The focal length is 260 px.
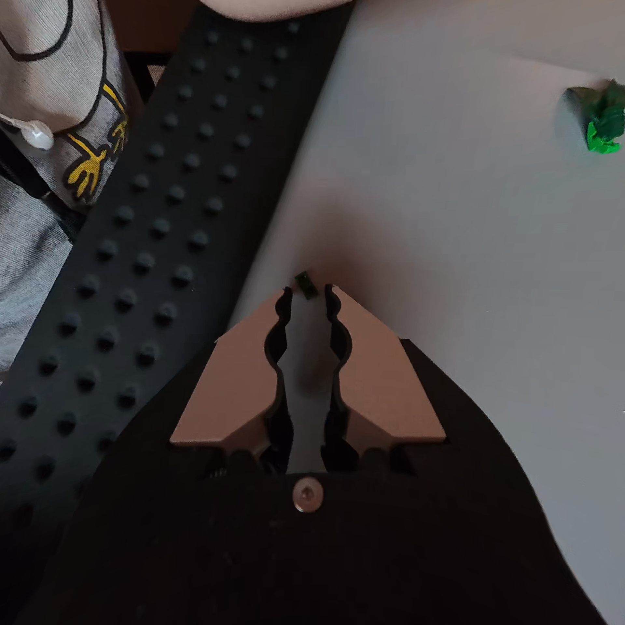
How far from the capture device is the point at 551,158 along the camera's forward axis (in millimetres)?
166

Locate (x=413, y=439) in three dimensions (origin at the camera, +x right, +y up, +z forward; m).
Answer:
(0.024, -0.031, 0.064)

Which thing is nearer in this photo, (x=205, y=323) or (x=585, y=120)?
(x=205, y=323)

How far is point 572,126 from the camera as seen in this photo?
0.169m

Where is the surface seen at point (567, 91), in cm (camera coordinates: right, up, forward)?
(16.8, 14.6, 17.2)

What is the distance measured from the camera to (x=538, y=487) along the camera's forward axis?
134mm

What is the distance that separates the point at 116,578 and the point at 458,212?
200 mm

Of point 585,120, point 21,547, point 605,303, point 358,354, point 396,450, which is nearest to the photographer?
point 396,450

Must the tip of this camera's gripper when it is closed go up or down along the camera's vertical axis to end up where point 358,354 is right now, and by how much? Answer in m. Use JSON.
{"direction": "down", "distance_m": 0.027}

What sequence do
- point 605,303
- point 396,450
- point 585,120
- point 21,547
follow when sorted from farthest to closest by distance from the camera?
point 585,120
point 605,303
point 21,547
point 396,450

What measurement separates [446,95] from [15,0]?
0.234 m

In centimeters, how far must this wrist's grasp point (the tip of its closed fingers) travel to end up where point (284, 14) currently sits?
16.4

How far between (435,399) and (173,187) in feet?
0.551

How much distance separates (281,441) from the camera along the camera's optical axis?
14.3 centimetres

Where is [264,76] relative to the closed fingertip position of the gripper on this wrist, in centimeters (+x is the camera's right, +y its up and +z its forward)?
(-2.8, 13.2, 0.8)

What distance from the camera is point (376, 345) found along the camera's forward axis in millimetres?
93

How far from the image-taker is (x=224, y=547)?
44 mm

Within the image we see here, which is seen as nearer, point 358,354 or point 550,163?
point 358,354

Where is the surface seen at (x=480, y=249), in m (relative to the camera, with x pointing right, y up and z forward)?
(0.101, 0.038, 0.158)

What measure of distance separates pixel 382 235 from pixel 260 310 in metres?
0.094

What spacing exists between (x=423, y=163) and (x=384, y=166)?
0.080 feet

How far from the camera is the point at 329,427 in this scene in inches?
5.65

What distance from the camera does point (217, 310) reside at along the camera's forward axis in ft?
0.478

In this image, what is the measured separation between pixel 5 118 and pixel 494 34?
0.299 meters

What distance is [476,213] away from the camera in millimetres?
162

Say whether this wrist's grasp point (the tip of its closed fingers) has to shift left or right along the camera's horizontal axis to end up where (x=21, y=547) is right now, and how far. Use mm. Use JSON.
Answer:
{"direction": "left", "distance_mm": 132}
